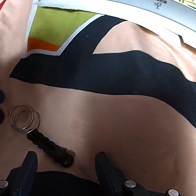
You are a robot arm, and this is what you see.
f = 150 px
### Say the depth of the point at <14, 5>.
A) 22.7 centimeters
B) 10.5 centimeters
A) 22.7 centimeters

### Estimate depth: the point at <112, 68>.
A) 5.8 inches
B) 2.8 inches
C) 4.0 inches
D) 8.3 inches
A) 5.8 inches

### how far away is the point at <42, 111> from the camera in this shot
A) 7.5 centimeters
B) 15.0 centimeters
B) 15.0 centimeters

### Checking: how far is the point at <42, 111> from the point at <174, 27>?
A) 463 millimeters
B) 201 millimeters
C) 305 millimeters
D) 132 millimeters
B) 201 millimeters

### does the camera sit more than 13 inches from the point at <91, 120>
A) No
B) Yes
A) No

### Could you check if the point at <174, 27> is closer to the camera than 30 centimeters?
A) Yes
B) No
A) Yes

